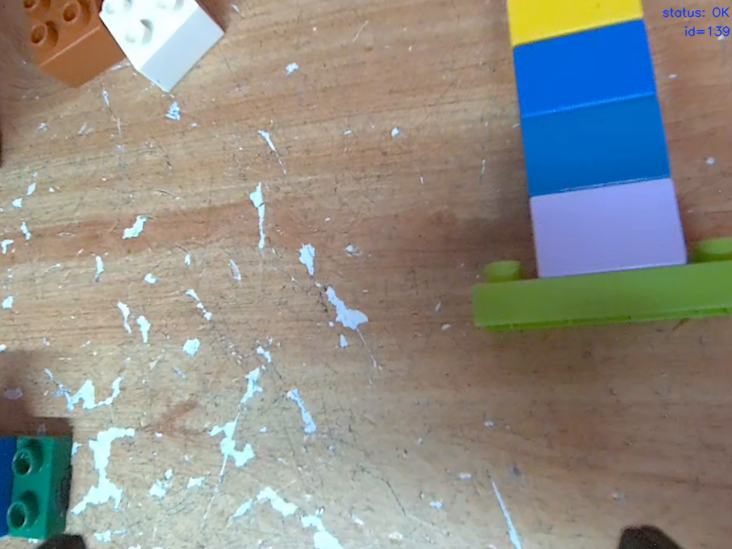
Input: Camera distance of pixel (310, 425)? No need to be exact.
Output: ~180 millimetres.
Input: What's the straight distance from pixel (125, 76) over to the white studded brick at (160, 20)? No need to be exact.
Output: ~37 millimetres.
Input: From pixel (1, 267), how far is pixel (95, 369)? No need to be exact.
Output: ~65 millimetres.
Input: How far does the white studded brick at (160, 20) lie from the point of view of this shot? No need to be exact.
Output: ~194 millimetres.
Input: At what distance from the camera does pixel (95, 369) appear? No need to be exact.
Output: ~206 millimetres.
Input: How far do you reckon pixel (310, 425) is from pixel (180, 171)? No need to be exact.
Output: ~101 millimetres.
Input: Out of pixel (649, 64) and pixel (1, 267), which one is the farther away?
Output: Pixel (1, 267).
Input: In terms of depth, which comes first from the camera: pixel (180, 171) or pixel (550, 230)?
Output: Pixel (550, 230).
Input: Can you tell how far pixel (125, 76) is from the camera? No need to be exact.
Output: ~221 millimetres.
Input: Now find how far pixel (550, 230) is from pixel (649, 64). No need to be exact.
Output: ~45 millimetres.
